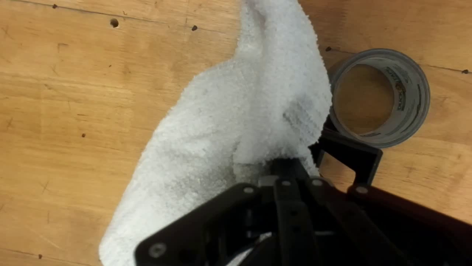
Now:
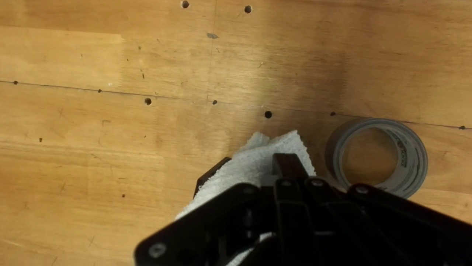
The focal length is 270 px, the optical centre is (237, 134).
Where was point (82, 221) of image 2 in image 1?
[33, 164]
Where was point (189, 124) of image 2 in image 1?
[163, 53]
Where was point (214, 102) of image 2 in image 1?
[194, 28]
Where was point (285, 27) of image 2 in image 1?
out of view
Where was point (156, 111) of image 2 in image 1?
[124, 35]
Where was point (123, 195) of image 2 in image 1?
[83, 135]
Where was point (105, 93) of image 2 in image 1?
[62, 10]
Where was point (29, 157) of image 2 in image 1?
out of view
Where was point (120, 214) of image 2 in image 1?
[79, 156]
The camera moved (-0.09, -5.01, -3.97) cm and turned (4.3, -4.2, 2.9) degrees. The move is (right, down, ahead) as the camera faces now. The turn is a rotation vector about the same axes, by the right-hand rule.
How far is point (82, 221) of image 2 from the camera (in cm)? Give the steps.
In image 1: (33, 164)
Lens distortion: small
Corrected for the turn = (33, 164) rotated by (-4.3, 4.2, -2.9) degrees = (62, 192)
Shift in y = 192 - 221 = -29 px
Pixels from centre = 192 - 134 = 58 px
Depth = (focal length · move down - pixels from centre · move ahead) / shift = (270 · (-5.01) - 58 · (-3.97)) / (-29) = (-1352.7 - (-230.26)) / (-29) = -1122.44 / (-29) = 38.7 cm
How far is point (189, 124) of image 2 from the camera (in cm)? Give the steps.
In image 1: (163, 53)
Lens distortion: small
Corrected for the turn = (163, 53) rotated by (-4.3, 4.2, -2.9) degrees = (182, 79)
Shift in y = 79 - 124 = -45 px
Pixels from centre = 79 - 134 = -55 px
Depth = (focal length · move down - pixels from centre · move ahead) / shift = (270 · (-5.01) - (-55) · (-3.97)) / (-45) = (-1352.7 - 218.35) / (-45) = -1571.05 / (-45) = 34.9 cm
